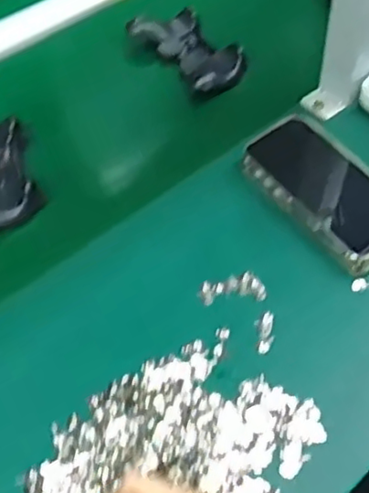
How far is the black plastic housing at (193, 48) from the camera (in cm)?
72.8
